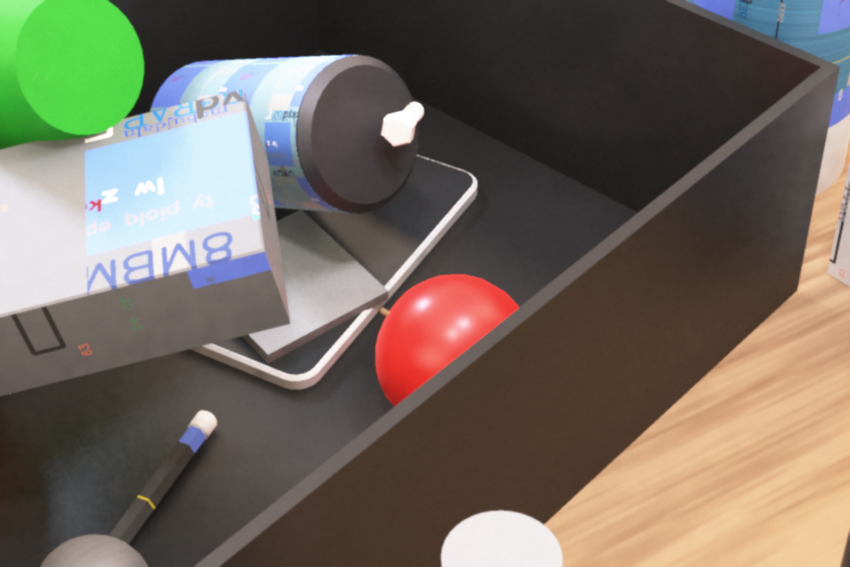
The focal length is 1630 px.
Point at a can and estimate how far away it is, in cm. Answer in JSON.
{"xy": [313, 125], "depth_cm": 66.4}
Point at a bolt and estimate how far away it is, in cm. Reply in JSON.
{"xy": [402, 124], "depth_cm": 67.1}
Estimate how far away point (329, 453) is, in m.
0.657
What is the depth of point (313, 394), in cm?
68.2
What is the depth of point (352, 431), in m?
0.666
